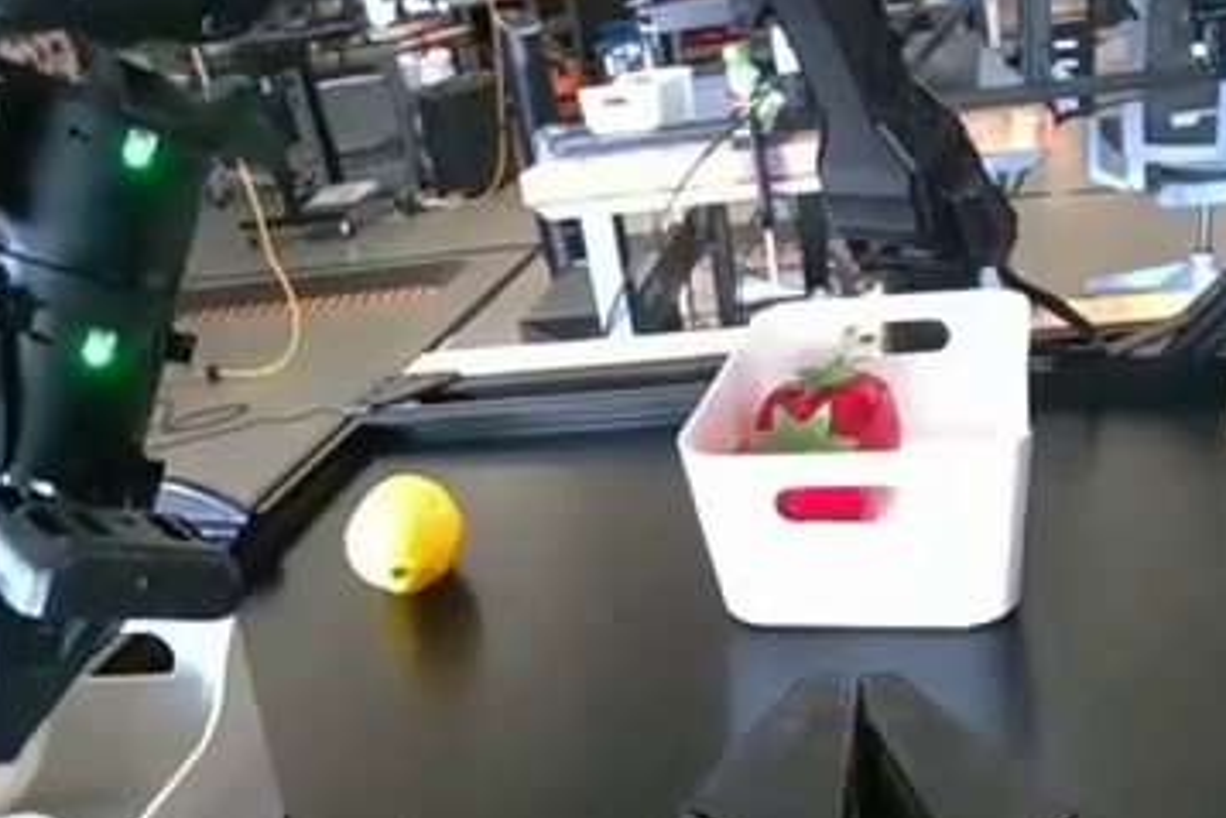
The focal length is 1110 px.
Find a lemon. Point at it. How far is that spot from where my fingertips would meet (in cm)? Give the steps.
Where the fingertips would meet: pixel (859, 729), depth ≈ 11.0 cm
Lemon: pixel (402, 528), depth ≈ 51.2 cm
Ahead = object depth − fingertip depth = 51.2 − 11.0 = 40.2 cm
Right of the fingertips ≈ -17.4 cm
Down from the fingertips ≈ -2.2 cm
Distance = √(ahead² + right² + down²) = √(40.2² + (-17.4)² + (-2.2)²) = 43.9 cm
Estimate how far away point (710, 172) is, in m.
1.67
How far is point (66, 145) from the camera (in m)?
0.31
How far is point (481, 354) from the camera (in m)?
0.84
